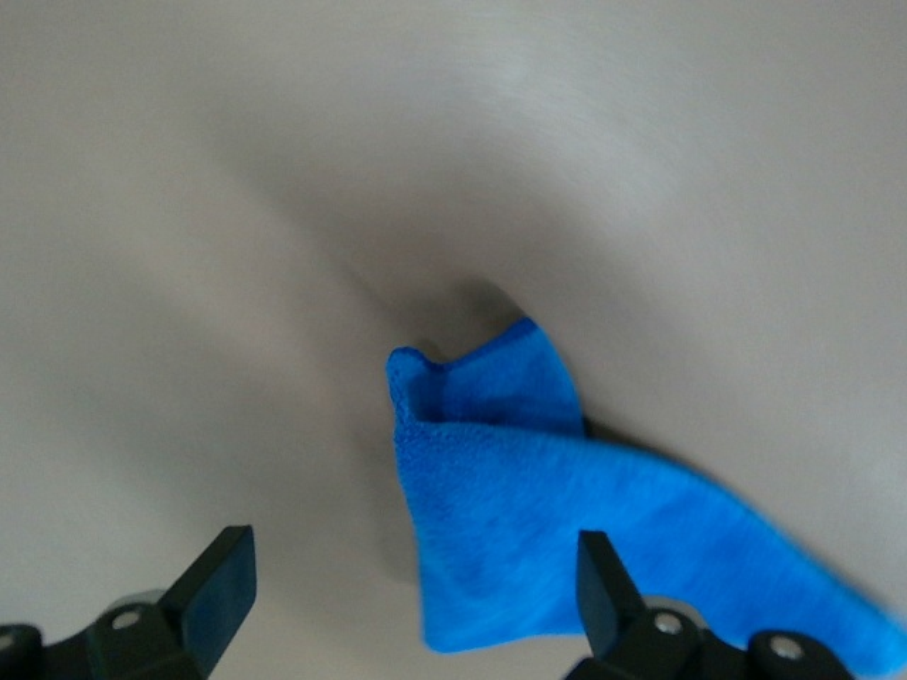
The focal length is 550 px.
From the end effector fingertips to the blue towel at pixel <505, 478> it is 60 mm.
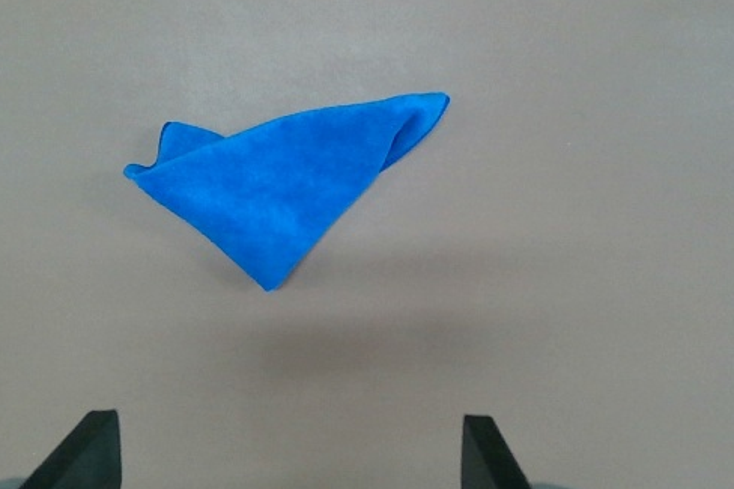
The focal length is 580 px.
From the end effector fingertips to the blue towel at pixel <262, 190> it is 370 mm.
